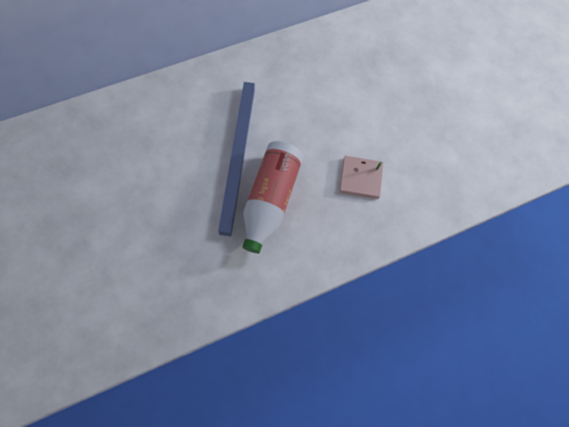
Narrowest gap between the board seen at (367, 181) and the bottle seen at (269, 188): 7.4cm
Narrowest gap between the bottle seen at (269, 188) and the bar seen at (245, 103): 1.7cm
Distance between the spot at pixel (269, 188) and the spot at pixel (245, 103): 18.8cm
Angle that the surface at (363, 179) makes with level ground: 0 degrees
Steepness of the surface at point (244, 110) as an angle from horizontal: 0 degrees
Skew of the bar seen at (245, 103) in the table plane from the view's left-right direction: 83 degrees
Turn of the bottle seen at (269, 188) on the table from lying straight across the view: 72 degrees
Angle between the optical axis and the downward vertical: 19 degrees
